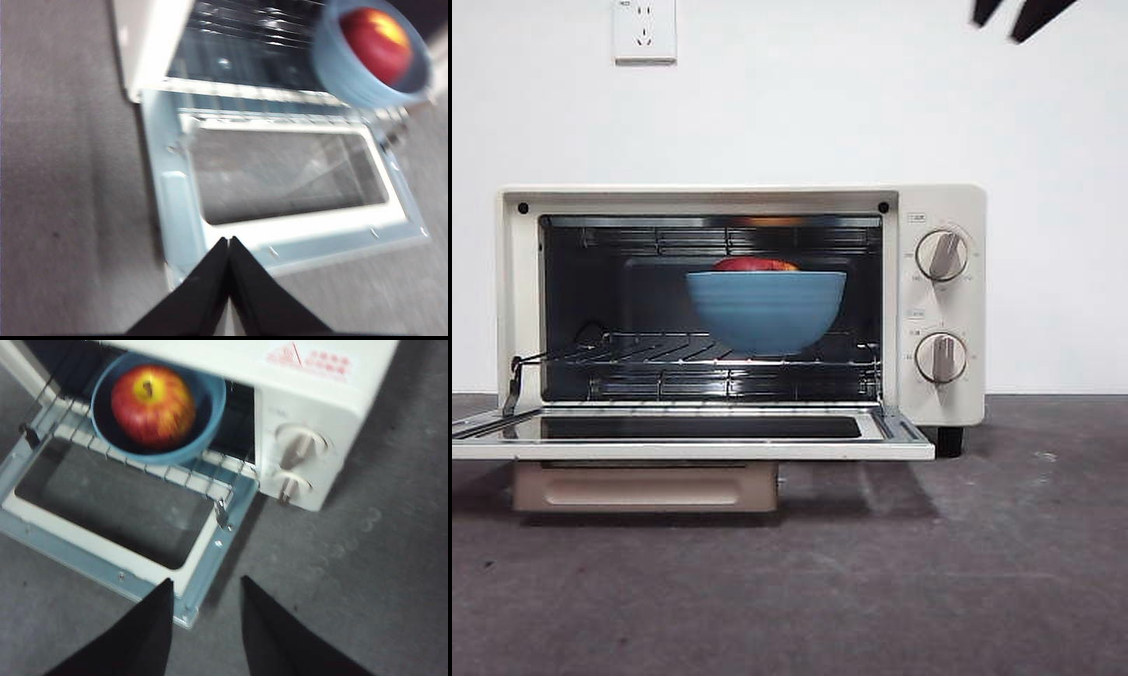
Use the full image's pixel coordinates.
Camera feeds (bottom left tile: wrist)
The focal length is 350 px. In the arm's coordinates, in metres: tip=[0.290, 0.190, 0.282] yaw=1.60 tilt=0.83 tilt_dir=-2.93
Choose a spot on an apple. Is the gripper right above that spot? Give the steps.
Apple: pixel (152, 405)
Going straight down, the gripper lands at: (252, 642)
Offset right in the picture ≈ -0.064 m
Offset up in the picture ≈ 0.172 m
Picture right, in the arm's axes = (cos(yaw), sin(yaw)) = (cos(1.60), sin(1.60)) = (-0.029, 1.000)
Picture up, in the arm's axes = (-sin(yaw), cos(yaw)) = (-1.000, -0.029)
Move = offset right × picture right + offset up × picture up = -0.064 × (-0.029, 1.000) + 0.172 × (-1.000, -0.029) = (-0.170, -0.069) m
New position = tip + move = (0.290, 0.190) + (-0.170, -0.069) = (0.120, 0.121) m
Distance to move = √((-0.170)² + (-0.069)²) = 0.183 m
Lined up (within 0.02 m)? 0.183 ≥ 0.02, so no
